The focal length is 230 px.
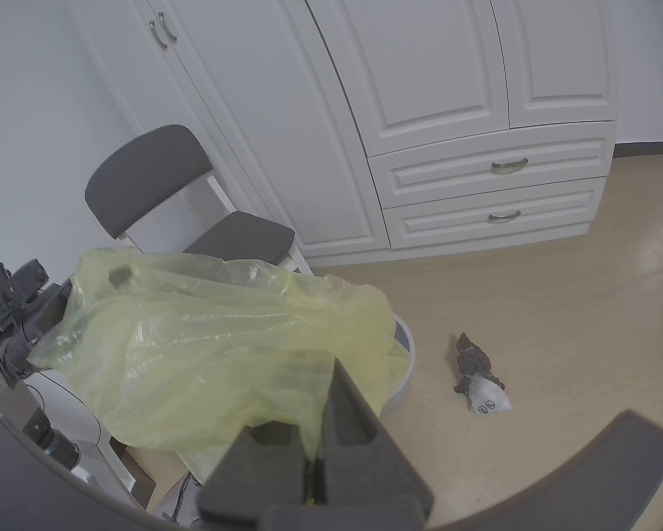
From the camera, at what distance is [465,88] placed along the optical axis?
0.406m

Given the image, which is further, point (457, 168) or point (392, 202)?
point (392, 202)

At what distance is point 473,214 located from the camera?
66.6cm

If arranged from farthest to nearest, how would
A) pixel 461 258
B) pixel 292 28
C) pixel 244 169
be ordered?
1. pixel 461 258
2. pixel 244 169
3. pixel 292 28

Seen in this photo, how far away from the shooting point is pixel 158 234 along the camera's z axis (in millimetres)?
919

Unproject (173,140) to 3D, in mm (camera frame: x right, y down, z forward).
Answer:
(-466, -362, 517)

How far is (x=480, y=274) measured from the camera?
0.727 metres

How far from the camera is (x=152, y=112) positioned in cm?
54.3

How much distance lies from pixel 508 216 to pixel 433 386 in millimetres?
561

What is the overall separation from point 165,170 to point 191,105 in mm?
230

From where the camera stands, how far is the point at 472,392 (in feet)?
1.576

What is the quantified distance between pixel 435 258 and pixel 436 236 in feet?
0.360

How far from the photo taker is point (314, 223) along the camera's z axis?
83.0cm

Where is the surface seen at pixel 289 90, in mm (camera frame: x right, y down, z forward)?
(-100, -448, 482)

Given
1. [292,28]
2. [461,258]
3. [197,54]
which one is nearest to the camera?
[292,28]

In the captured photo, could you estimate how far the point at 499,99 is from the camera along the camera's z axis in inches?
15.81

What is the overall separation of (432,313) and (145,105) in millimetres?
1220

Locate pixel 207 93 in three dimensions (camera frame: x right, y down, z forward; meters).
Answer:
(-0.358, -0.501, 0.495)

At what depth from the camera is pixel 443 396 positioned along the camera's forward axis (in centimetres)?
53.8

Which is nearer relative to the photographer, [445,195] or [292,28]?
[292,28]

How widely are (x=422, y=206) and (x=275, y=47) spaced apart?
0.613m

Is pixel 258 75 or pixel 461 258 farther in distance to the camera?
pixel 461 258

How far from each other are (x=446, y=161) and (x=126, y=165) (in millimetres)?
910
